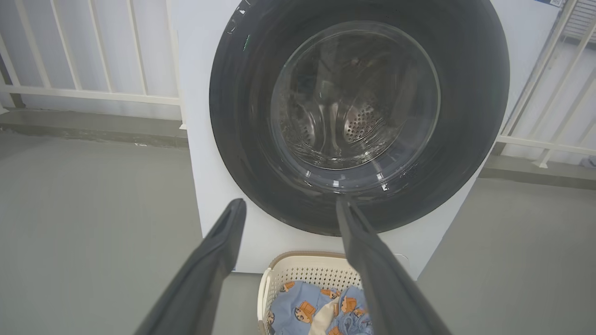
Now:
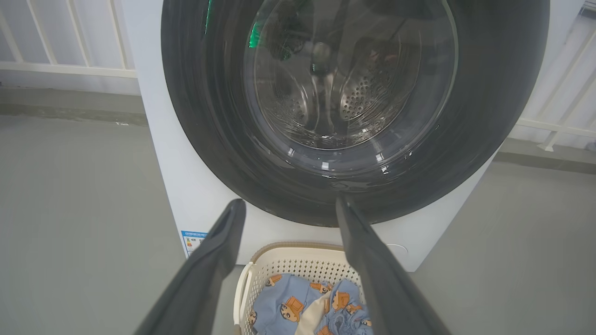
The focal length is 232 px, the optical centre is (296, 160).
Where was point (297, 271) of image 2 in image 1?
[308, 279]
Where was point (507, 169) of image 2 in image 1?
[503, 185]
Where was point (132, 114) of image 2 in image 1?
[150, 135]
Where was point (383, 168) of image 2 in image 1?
[383, 185]
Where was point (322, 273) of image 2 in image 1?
[331, 281]
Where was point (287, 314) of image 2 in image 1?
[301, 316]
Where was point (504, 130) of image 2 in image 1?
[484, 151]
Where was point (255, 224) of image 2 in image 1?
[272, 233]
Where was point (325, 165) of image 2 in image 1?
[335, 183]
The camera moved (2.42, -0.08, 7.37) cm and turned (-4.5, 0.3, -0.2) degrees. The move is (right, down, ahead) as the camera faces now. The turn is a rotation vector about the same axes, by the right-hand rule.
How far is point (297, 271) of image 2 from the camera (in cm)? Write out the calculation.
In image 1: (308, 279)
Lens distortion: small
Without the rotation = (308, 279) rotated by (4.5, -0.3, 0.2) degrees = (306, 257)
Parallax in y = 257 − 271 = -14 px
Pixels from centre = 257 − 160 = 97 px
Depth = (focal length × move down − pixels from centre × move ahead) / parallax = (232 × (-0.08) − 97 × 7.37) / (-14) = (-18.56 − 714.89) / (-14) = -733.45 / (-14) = 52.4 cm
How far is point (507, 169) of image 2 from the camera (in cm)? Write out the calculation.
In image 1: (503, 185)
Lens distortion: too large to triangulate
Estimated depth ≈ 115.0 cm
